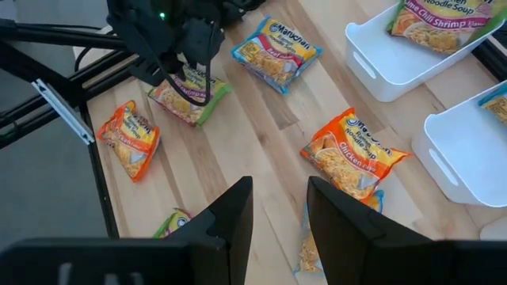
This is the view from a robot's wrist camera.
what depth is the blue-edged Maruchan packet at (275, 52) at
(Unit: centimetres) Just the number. 49.1
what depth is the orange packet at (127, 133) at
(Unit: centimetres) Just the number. 49.0
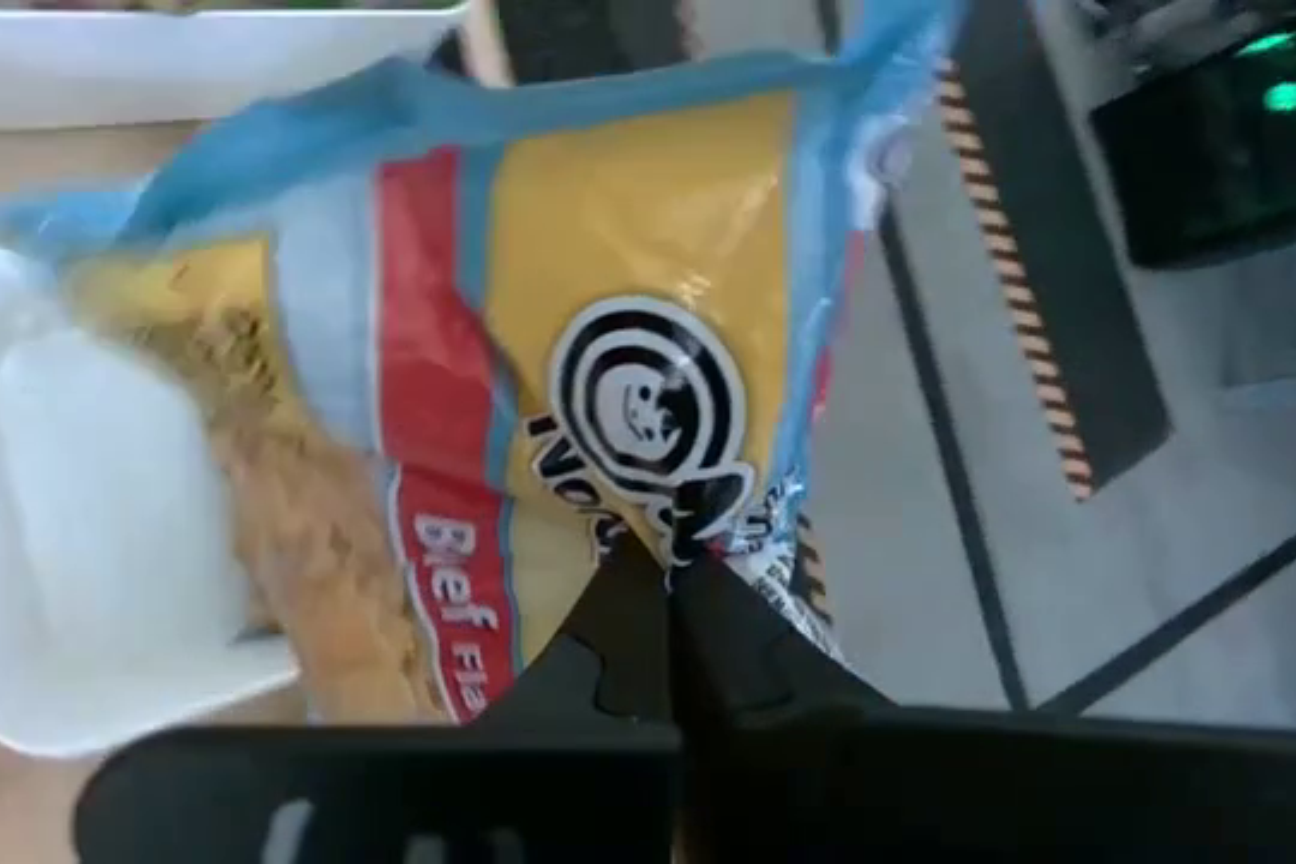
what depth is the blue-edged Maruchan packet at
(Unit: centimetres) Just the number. 9.2
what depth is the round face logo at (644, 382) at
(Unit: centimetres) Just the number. 8.8
